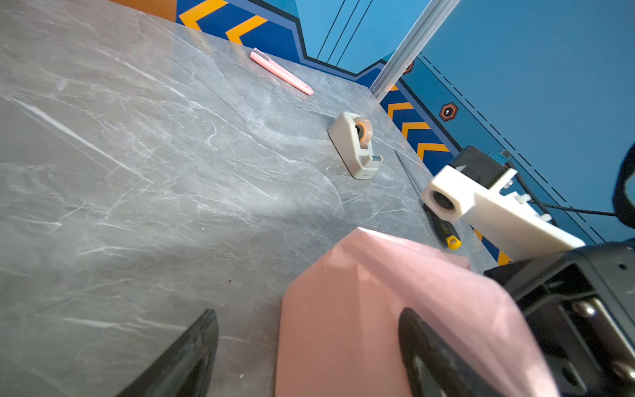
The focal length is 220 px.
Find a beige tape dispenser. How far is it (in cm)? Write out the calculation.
Position in the image: (351, 128)
Edges: (341, 114), (374, 174)
Span in pixels = √((374 − 341)² + (174 − 114)²) = 68 px
Physical span ≈ 11.9 cm
Depth = focal length × physical span / span in pixels = 220 × 11.9 / 68 = 38.5 cm
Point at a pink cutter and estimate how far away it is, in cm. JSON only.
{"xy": [259, 57], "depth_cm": 44.3}
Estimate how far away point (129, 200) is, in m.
0.202
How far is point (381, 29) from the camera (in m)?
0.601
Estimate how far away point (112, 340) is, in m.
0.151
